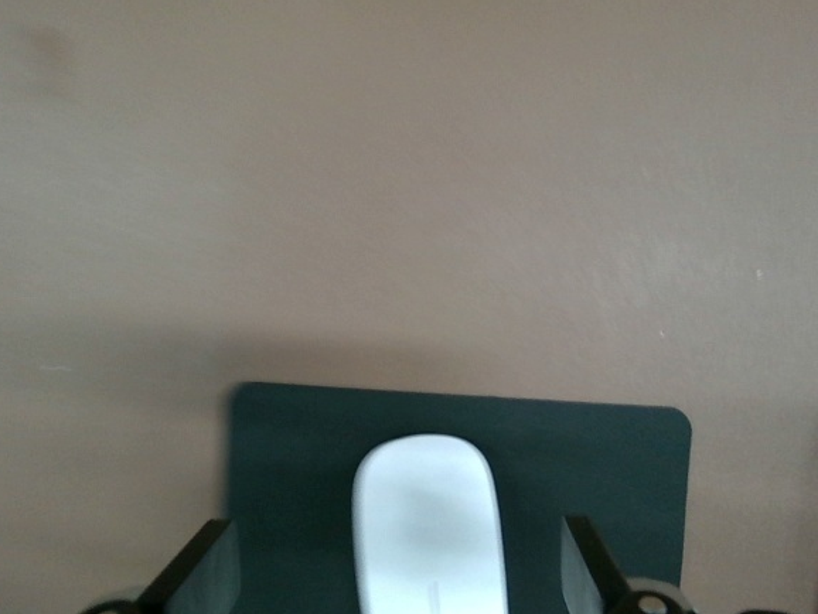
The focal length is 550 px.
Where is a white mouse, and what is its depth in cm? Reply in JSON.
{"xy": [430, 542], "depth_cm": 22.0}
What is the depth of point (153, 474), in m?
0.236
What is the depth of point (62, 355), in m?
0.234
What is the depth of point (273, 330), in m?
0.233
